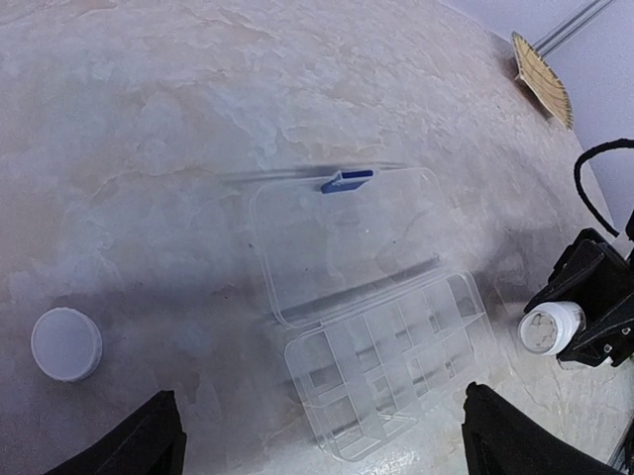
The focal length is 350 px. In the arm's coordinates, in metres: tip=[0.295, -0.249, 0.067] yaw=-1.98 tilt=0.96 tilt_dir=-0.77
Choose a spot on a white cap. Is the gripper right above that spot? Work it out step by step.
White cap: pixel (66, 343)
Where the gripper would land: (260, 401)
Offset right in the image ~ -0.084 m
Offset up in the image ~ 0.016 m
Image right, in the arm's axes = (cos(yaw), sin(yaw)) = (cos(-1.98), sin(-1.98)) = (-0.398, -0.917)
Image up, in the arm's axes = (-sin(yaw), cos(yaw)) = (0.917, -0.398)
Move = offset right * image right + offset up * image up = -0.084 * (-0.398, -0.917) + 0.016 * (0.917, -0.398) = (0.048, 0.071) m
Goal = tip + move = (0.295, -0.249) + (0.048, 0.071) = (0.343, -0.178) m
Length of the move = sqrt(0.048**2 + 0.071**2) = 0.086 m
Lined up (within 0.02 m)? 0.086 >= 0.02, so no
